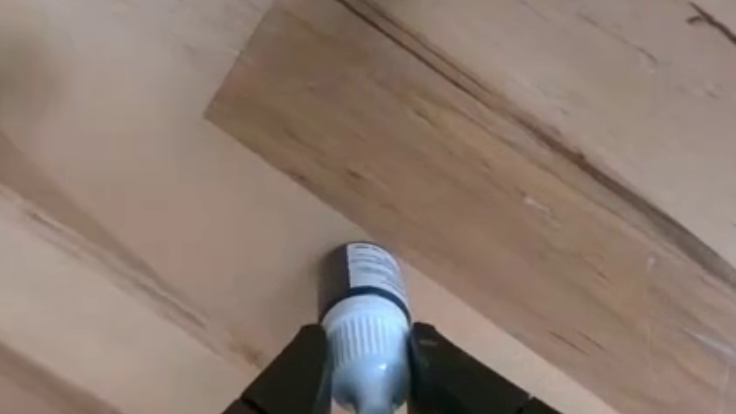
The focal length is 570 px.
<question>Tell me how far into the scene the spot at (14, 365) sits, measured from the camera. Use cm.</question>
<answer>15 cm</answer>
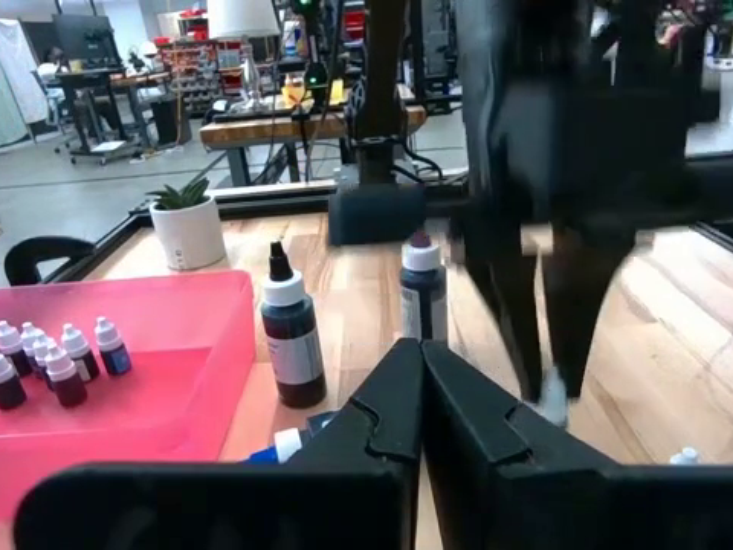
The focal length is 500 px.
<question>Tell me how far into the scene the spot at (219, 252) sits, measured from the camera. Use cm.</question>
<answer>63 cm</answer>
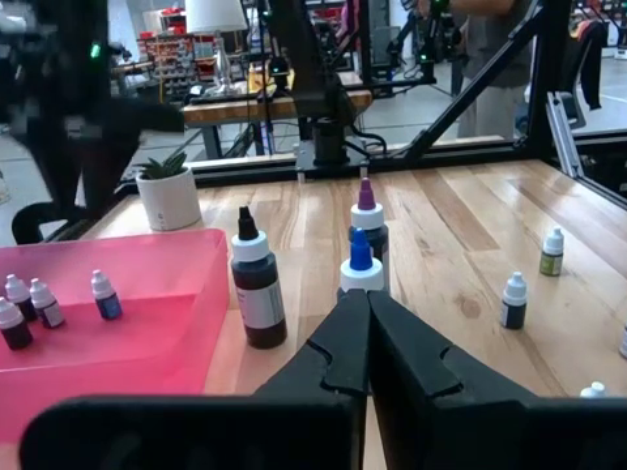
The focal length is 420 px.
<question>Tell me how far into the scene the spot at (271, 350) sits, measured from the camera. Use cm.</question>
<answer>35 cm</answer>
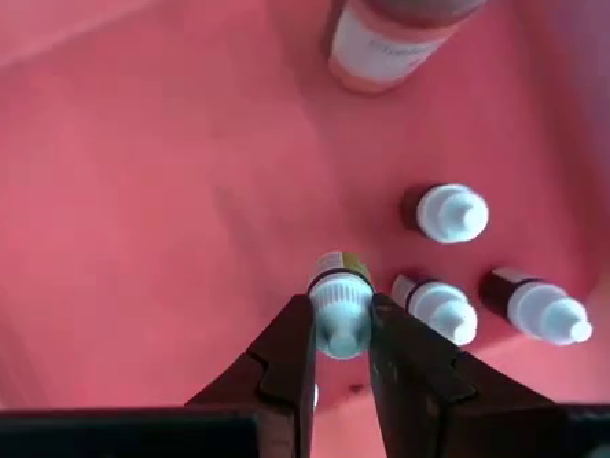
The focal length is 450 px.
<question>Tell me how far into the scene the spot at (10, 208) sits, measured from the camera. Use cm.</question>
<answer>17 cm</answer>
